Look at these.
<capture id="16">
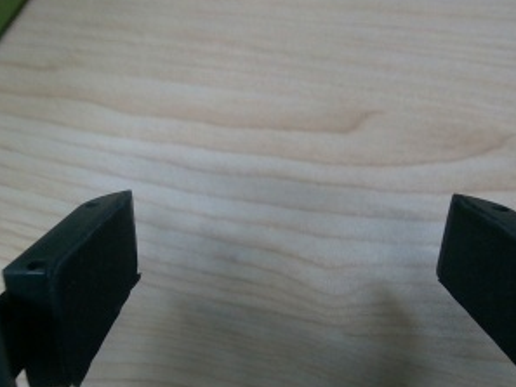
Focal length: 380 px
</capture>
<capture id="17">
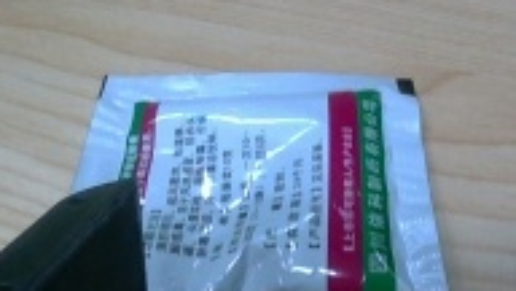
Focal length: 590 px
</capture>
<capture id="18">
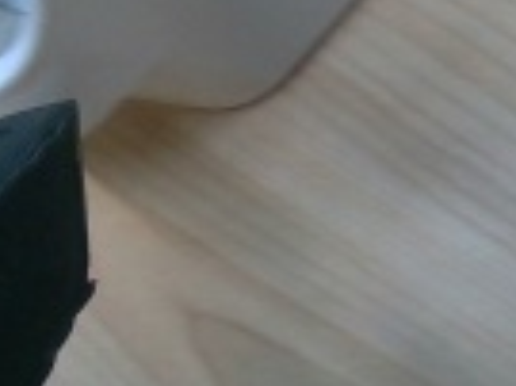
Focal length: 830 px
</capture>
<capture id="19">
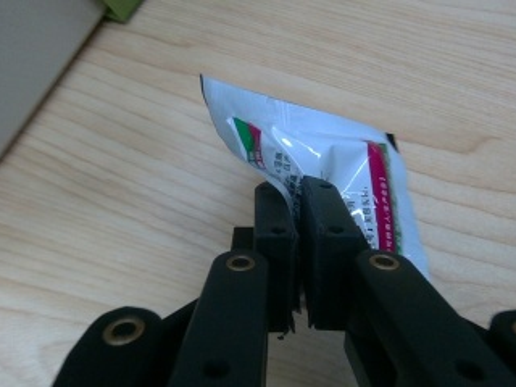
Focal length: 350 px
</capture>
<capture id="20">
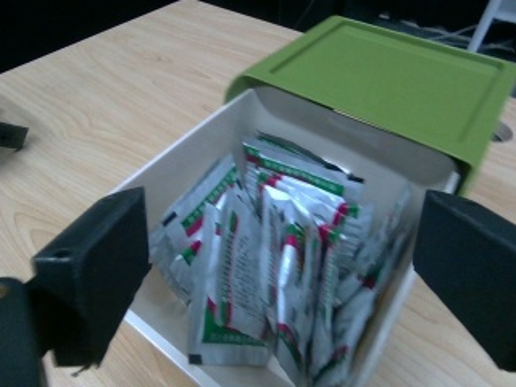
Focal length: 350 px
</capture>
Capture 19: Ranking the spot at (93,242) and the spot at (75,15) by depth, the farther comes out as the spot at (75,15).
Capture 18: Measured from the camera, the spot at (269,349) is 6 inches away.
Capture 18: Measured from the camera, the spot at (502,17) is 7 inches away.
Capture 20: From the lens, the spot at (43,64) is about 18 inches away.
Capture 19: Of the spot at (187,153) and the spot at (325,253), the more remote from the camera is the spot at (187,153).
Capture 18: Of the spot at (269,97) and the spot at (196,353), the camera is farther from the spot at (269,97).
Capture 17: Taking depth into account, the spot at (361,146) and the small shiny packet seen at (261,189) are 1 inch apart.
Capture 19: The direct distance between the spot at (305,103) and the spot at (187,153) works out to 2 inches.
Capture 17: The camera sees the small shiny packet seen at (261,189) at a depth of 5 inches.
